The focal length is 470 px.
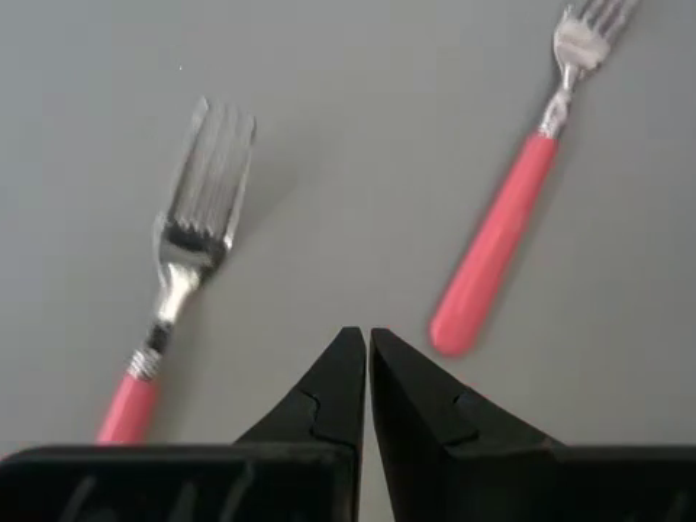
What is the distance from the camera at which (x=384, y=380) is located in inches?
3.39

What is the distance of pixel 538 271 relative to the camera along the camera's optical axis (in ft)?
0.640

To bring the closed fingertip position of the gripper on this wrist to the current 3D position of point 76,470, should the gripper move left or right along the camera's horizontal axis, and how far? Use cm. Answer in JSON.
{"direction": "left", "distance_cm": 2.5}

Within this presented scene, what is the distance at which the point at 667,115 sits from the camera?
0.694 ft

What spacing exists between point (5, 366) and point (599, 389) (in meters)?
0.227

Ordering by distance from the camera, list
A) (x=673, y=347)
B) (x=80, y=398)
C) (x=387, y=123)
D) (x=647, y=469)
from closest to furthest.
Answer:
1. (x=647, y=469)
2. (x=80, y=398)
3. (x=387, y=123)
4. (x=673, y=347)

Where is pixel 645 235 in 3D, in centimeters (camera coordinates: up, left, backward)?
(1.1, -12.8, -20.8)

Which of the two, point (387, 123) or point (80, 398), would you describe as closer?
point (80, 398)

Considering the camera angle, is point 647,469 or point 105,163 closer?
point 647,469

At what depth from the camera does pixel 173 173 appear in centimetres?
16.4

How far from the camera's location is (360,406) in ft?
0.222

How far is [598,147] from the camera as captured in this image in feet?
0.667

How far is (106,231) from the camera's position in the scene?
15.9 centimetres

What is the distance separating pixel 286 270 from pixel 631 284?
0.148 metres

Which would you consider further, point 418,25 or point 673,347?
point 673,347

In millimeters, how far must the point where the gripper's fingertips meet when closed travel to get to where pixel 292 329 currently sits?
68

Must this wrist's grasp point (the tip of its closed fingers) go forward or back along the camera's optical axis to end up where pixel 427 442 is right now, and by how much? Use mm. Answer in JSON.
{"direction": "back", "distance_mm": 44}

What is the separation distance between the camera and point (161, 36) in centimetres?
16.4

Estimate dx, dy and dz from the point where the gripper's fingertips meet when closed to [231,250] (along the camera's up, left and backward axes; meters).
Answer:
(0.024, 0.047, -0.058)

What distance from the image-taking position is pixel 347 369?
0.267ft

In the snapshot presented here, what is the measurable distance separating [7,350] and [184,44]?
12.3 cm

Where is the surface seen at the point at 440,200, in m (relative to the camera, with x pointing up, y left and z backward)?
(0.023, -0.036, -0.186)

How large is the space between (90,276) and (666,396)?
0.786 ft

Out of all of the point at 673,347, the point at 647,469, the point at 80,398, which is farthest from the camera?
the point at 673,347

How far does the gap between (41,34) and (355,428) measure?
173 millimetres

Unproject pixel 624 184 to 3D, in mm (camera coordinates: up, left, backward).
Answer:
(33, -118, -206)

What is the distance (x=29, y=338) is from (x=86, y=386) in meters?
0.025
